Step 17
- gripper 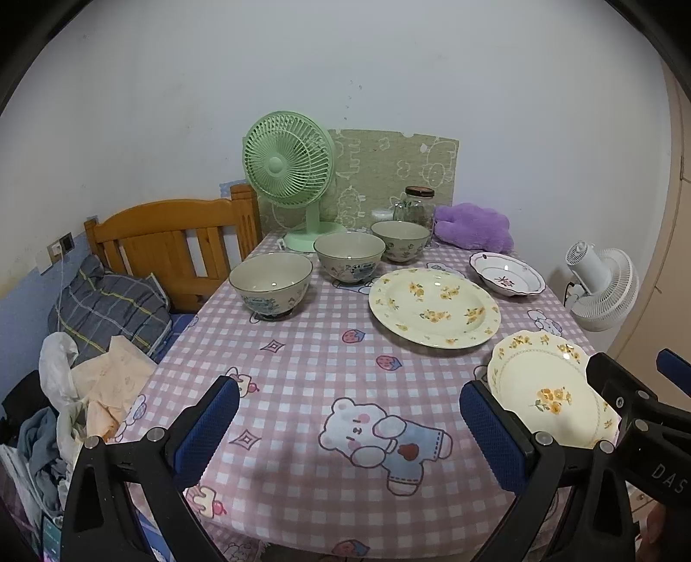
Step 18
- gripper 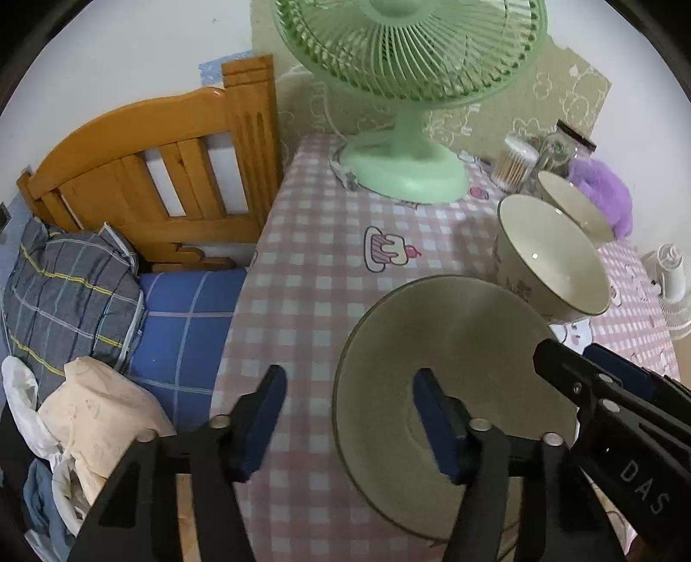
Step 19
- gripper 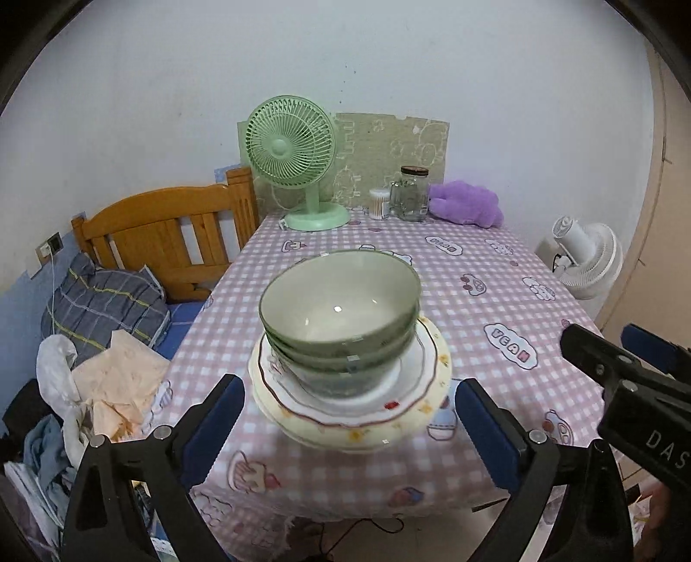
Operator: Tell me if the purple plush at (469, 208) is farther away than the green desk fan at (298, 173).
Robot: yes
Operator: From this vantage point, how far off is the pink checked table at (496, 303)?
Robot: approx. 0.396 m
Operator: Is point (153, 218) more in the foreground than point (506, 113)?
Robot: no
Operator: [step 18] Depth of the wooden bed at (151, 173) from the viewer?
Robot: approx. 0.397 m
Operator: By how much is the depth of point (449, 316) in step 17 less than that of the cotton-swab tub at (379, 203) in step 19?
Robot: 0.245 m
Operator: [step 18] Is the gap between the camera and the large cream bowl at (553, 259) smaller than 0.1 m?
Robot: no
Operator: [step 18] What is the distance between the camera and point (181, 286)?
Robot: approx. 0.536 m
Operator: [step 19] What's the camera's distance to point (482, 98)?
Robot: approx. 0.514 m
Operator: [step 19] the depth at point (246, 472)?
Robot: approx. 0.198 m
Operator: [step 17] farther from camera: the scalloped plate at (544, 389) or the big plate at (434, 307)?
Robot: the big plate
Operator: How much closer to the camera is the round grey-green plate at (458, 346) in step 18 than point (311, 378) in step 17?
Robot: 0.170 m
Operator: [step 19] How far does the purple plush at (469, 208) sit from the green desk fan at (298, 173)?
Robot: approx. 0.450 m
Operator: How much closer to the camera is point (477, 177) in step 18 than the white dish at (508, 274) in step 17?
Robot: 0.189 m
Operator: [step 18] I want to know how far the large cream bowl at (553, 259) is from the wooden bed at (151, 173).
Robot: approx. 0.686 m
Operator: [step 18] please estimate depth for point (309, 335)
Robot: approx. 0.184 m
